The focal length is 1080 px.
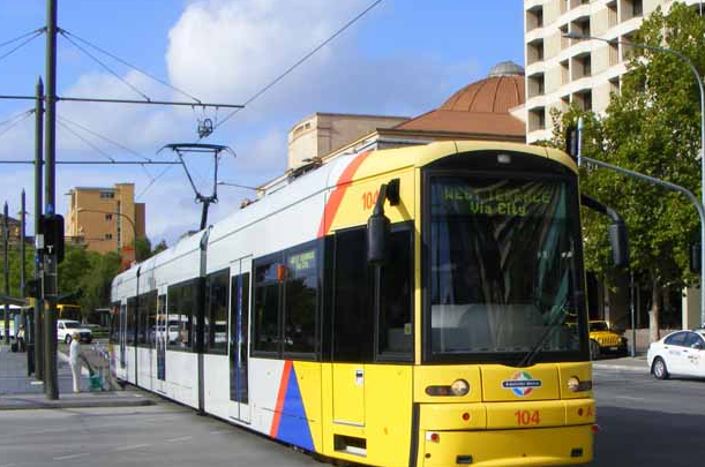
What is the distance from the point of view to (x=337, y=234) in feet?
35.8

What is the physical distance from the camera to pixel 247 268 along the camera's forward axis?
1439 centimetres

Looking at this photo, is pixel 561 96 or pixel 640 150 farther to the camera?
pixel 561 96

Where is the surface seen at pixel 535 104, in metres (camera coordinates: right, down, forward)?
(12.07, -8.50, 71.02)

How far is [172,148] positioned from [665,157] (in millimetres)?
24448

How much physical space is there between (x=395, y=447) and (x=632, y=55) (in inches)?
1693

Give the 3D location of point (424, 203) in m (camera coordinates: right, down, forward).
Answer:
(0.64, -0.27, 9.62)

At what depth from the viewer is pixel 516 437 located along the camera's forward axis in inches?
362

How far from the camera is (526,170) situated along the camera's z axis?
999 cm

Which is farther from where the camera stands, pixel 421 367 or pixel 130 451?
pixel 130 451

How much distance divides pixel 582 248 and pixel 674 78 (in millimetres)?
34791

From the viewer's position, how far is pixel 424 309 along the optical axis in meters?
9.36

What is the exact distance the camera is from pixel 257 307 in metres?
13.7

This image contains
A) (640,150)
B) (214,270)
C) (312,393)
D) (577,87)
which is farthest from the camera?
(577,87)

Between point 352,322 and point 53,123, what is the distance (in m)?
13.2

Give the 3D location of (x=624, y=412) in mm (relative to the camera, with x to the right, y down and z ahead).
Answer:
(4671, 3068, 18416)

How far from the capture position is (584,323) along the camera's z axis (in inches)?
386

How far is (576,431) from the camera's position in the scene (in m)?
9.48

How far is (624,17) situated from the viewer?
61.9 metres

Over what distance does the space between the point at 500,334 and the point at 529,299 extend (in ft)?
1.48

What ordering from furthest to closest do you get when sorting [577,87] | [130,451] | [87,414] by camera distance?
1. [577,87]
2. [87,414]
3. [130,451]

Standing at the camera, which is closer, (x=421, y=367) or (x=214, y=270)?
(x=421, y=367)

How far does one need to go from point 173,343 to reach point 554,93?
52879 millimetres
